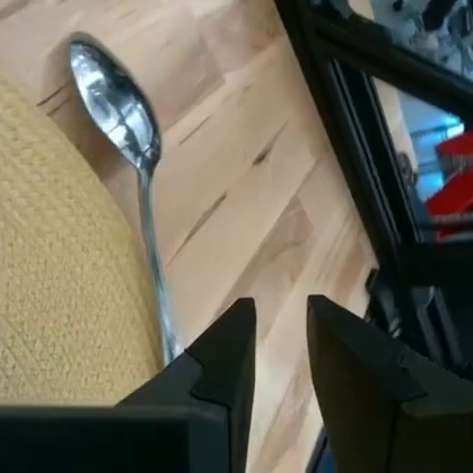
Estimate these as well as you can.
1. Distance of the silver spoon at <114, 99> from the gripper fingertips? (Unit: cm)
About 12.3 cm
